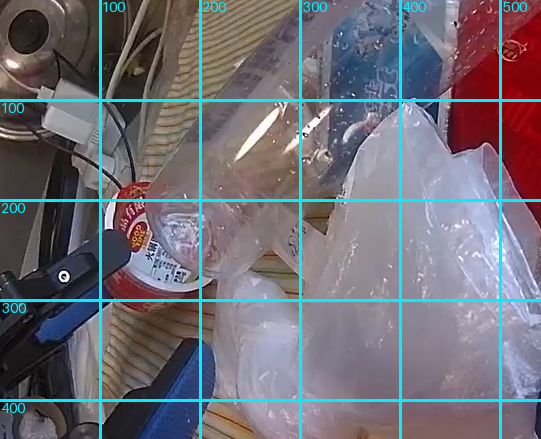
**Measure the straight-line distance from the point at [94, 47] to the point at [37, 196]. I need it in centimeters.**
25.8 cm

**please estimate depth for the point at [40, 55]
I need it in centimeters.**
54.4 cm

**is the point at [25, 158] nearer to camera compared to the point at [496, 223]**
no

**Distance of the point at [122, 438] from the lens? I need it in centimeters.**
7.6 cm

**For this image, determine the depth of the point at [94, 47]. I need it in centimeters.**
58.2 cm

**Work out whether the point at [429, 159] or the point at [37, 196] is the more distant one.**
the point at [37, 196]

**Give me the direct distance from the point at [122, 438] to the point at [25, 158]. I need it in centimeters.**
69.1 cm

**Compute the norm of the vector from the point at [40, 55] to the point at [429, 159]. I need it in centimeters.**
61.8 cm

